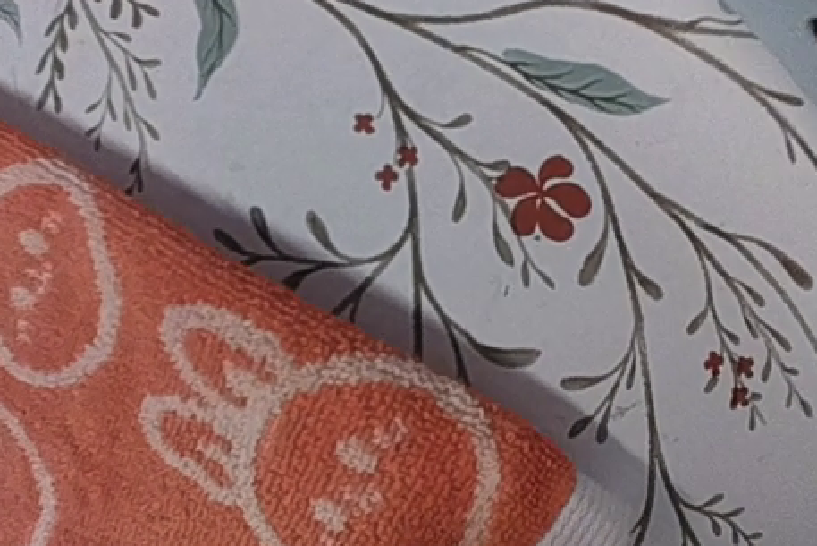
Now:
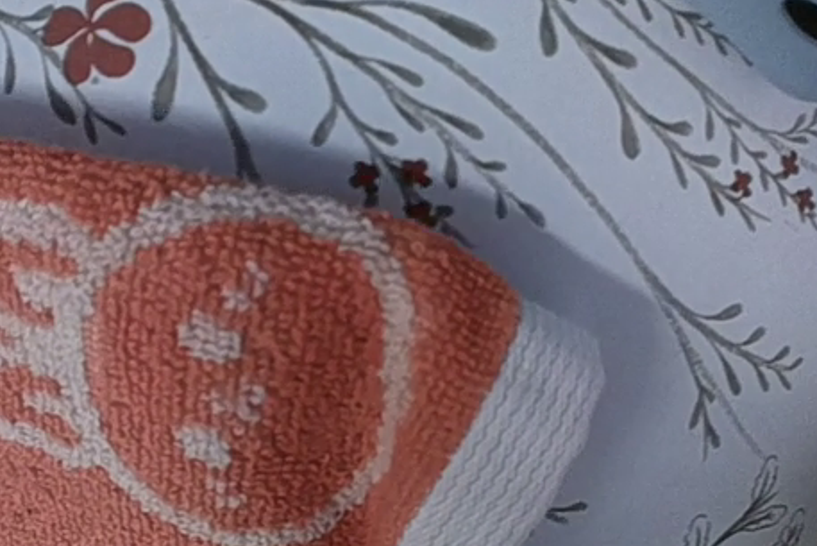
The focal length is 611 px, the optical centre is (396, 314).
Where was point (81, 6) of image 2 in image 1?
[534, 172]
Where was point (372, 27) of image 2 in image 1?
[742, 257]
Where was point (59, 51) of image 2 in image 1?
[510, 203]
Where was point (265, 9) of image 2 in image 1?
[675, 223]
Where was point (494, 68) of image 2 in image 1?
[807, 303]
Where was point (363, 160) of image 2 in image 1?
[716, 351]
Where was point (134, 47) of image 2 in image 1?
[574, 221]
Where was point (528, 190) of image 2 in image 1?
[807, 391]
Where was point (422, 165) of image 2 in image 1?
[750, 362]
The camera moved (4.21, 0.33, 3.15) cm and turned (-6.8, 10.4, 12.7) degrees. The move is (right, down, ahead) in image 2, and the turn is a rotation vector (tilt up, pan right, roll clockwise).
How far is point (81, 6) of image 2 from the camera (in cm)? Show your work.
Same point in image 1: (534, 172)
Lens distortion: too large to triangulate
Estimated depth: about 7.0 cm
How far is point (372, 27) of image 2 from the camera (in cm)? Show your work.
Same point in image 1: (742, 257)
Lens distortion: too large to triangulate
Estimated depth: about 7.3 cm
